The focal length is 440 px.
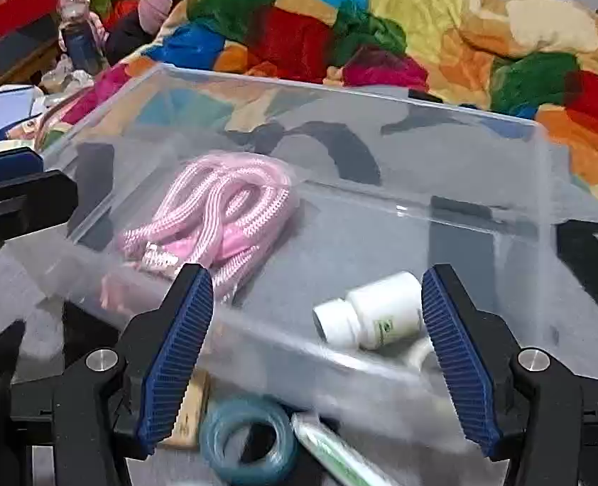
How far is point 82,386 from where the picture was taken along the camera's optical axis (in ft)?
0.234

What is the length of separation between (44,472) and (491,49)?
0.766m

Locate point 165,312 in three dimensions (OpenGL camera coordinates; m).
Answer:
(-0.030, -0.016, -0.096)

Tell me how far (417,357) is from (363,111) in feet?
0.454

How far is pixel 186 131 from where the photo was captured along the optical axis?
1.003 feet

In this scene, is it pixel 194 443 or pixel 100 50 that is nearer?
pixel 194 443

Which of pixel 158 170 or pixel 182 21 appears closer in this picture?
pixel 158 170

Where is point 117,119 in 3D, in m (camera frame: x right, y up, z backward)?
(-0.116, 0.074, -0.254)

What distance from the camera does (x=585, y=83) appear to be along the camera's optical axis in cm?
49.1

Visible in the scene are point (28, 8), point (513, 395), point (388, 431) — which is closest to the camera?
point (513, 395)

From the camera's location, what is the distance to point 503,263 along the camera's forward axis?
0.769 feet

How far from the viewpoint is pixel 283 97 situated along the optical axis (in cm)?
25.2

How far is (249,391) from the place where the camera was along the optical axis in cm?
19.5

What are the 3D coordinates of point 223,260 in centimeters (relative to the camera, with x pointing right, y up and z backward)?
(-4.0, -1.0, -23.0)

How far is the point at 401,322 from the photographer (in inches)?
7.46

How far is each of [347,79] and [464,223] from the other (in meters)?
0.459

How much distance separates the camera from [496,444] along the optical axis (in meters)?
0.067

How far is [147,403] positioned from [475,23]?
2.480 ft

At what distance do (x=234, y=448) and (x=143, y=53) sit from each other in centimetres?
64.7

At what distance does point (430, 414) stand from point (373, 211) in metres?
0.152

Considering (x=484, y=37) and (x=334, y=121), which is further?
(x=484, y=37)

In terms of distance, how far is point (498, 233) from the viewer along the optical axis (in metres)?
0.249

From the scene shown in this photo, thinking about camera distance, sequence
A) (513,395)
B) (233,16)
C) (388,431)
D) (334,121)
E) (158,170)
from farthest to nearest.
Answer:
(233,16)
(158,170)
(334,121)
(388,431)
(513,395)
